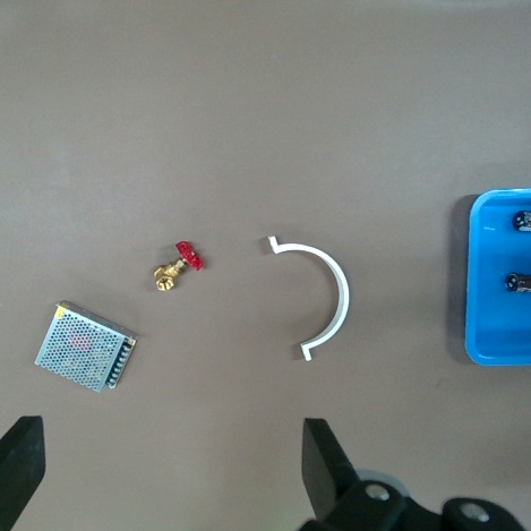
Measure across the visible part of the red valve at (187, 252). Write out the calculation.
Physical span ≈ 5.0 cm
Opposite edges: (178, 242), (201, 267)
Span in pixels = √((201 − 178)² + (267 − 242)²) = 34 px
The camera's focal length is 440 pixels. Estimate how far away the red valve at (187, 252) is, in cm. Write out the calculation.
Distance = focal length × physical span ÷ span in pixels = 440 × 5.0 ÷ 34 = 64.7 cm
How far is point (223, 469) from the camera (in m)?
0.716
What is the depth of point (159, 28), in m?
0.643
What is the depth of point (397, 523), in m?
0.095
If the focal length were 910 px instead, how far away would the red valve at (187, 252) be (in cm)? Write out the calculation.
Distance = focal length × physical span ÷ span in pixels = 910 × 5.0 ÷ 34 = 133.8 cm
